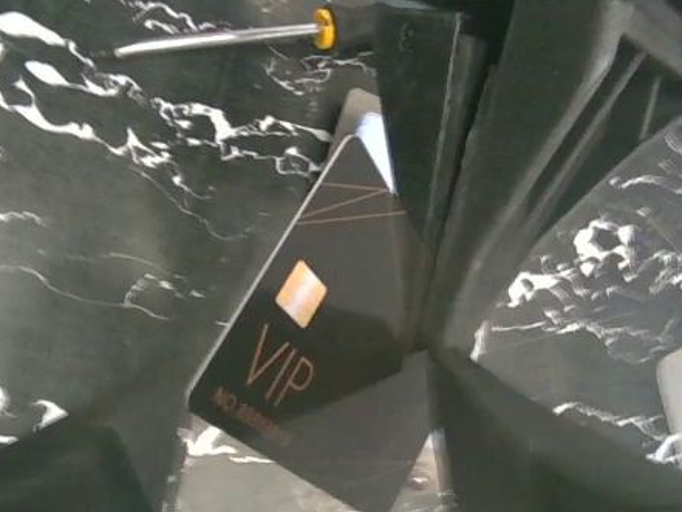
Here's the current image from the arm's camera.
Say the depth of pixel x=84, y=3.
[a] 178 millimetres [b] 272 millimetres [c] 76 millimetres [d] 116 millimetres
b
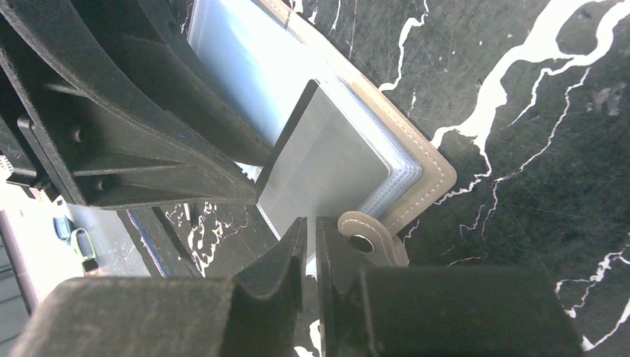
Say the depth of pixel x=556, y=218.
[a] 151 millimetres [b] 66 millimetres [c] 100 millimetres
c
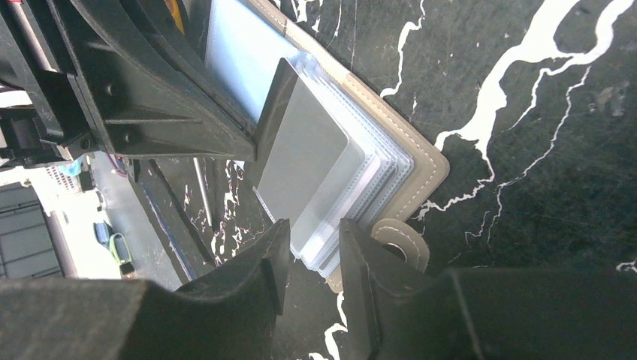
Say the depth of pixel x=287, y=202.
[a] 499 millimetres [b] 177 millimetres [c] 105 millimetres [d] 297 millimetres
b
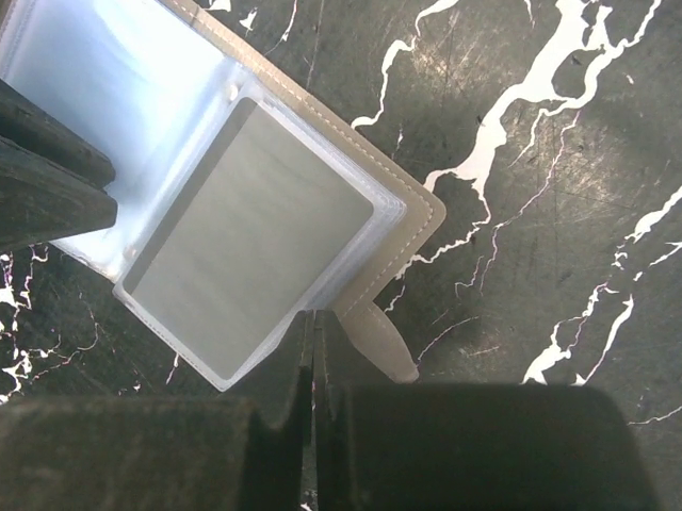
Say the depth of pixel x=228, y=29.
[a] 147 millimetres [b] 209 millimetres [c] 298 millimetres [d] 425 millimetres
a
